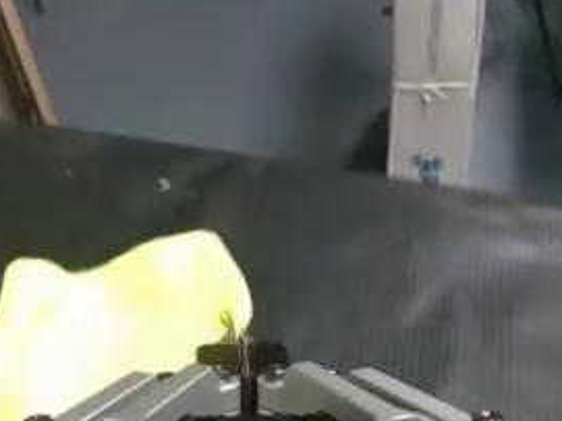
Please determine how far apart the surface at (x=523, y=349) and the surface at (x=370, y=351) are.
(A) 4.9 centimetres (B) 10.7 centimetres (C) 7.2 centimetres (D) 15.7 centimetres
A
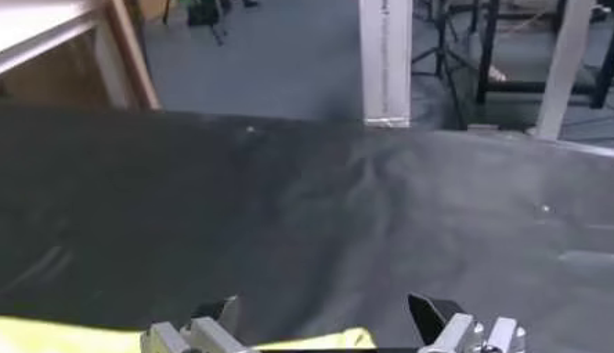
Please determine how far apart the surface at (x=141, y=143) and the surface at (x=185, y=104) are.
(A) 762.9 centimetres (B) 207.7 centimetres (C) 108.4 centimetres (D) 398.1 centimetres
B
